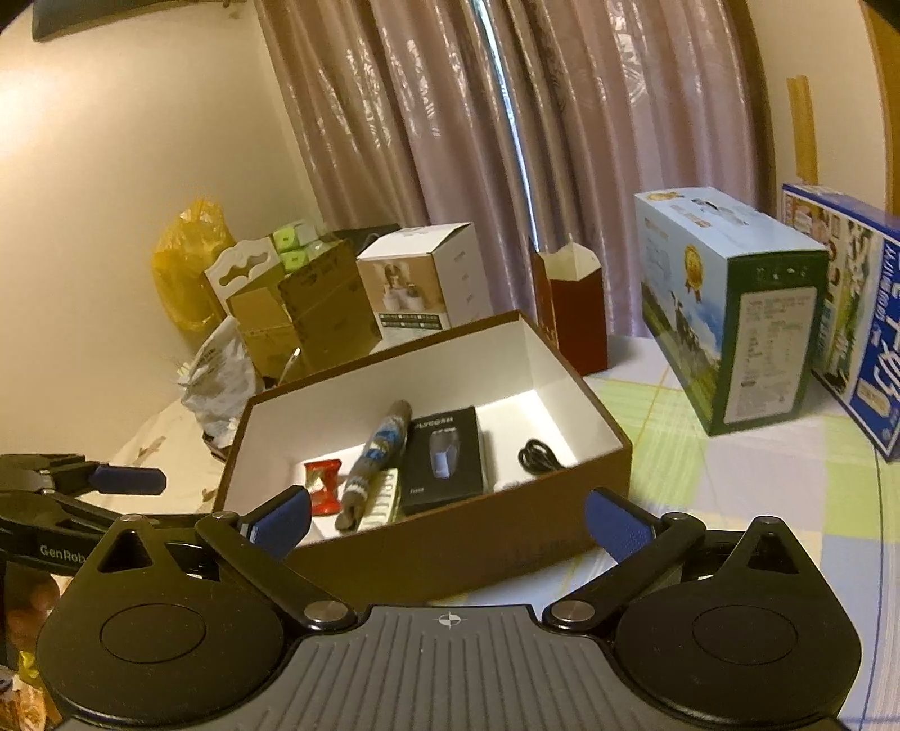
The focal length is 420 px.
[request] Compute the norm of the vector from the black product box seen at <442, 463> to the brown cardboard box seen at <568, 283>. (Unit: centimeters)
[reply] 24.5 cm
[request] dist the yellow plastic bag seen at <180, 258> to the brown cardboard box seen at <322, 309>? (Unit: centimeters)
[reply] 62.0 cm
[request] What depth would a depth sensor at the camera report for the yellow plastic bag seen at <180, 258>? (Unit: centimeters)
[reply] 125.2 cm
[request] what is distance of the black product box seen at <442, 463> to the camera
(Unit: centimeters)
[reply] 40.8 cm
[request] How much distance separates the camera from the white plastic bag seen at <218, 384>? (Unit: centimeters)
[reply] 112.3 cm
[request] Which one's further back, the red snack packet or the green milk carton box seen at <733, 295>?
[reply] the red snack packet
